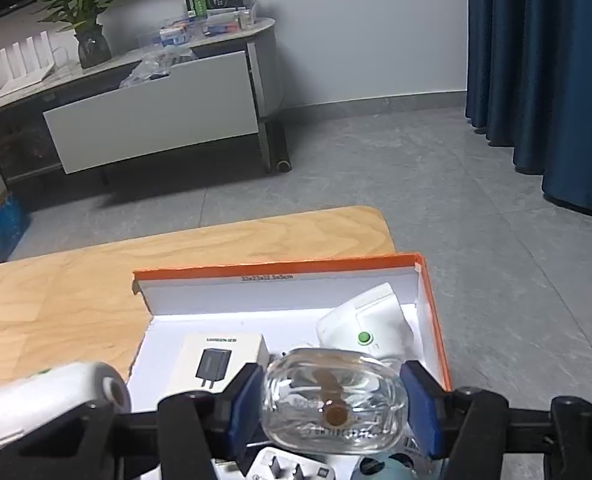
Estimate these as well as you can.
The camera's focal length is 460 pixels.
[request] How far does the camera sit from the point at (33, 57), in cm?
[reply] 137.6 cm.
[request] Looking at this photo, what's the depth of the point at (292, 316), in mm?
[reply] Estimated at 353 mm.
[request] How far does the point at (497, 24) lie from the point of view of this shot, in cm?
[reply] About 116.5 cm from the camera.
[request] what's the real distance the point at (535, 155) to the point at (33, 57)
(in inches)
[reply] About 67.6 in, straight-line.
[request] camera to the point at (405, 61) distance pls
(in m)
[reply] Somewhere near 1.567 m.
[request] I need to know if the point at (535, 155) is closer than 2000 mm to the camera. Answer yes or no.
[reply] yes
